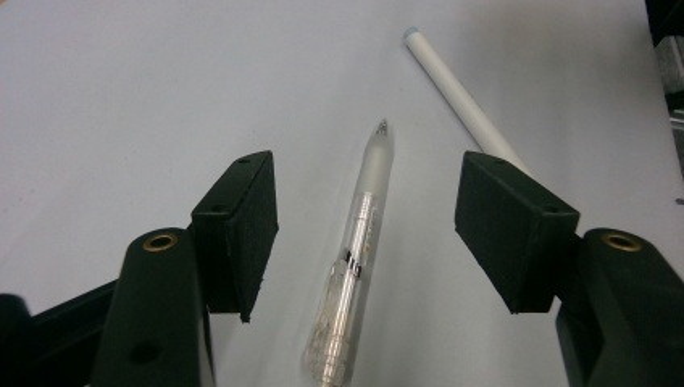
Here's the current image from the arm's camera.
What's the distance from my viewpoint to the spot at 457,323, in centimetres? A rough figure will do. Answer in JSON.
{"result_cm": 15}
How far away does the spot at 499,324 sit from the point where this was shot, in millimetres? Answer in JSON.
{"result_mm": 151}
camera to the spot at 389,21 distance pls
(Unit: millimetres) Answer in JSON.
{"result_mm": 262}
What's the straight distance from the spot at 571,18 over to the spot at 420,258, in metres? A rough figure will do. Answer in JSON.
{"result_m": 0.23}
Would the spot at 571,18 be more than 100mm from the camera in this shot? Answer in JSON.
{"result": true}
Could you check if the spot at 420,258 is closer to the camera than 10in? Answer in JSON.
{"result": true}
